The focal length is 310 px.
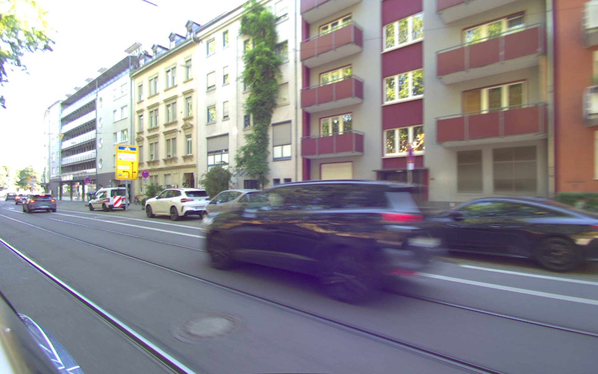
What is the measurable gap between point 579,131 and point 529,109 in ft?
5.64

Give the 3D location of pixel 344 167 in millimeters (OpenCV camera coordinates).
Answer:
(2907, -1058, 17953)

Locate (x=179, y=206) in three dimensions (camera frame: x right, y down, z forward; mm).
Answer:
(-5823, 1018, 15739)

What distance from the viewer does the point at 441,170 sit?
1439 centimetres

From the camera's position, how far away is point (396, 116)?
16143 mm

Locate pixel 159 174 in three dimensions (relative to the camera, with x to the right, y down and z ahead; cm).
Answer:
(-1380, -114, 3181)

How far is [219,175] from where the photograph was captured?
21491mm

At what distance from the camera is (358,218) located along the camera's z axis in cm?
400

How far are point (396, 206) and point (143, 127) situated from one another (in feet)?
118

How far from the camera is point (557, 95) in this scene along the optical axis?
1138 cm

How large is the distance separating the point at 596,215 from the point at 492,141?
8136 millimetres

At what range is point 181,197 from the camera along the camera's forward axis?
52.2 feet

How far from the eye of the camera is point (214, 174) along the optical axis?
22.0 metres

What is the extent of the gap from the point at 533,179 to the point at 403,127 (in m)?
6.00

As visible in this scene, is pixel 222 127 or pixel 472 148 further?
pixel 222 127

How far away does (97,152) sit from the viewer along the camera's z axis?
4345 cm

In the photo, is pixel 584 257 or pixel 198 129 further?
pixel 198 129

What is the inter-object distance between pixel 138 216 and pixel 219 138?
898 centimetres

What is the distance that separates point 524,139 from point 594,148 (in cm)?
211

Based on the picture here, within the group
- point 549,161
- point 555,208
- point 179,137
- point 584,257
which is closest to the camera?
point 584,257

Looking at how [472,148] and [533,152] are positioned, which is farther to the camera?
[472,148]

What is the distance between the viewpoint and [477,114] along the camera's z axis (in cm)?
1244

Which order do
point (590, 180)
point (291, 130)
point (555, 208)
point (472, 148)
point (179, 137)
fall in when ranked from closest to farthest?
point (555, 208) → point (590, 180) → point (472, 148) → point (291, 130) → point (179, 137)
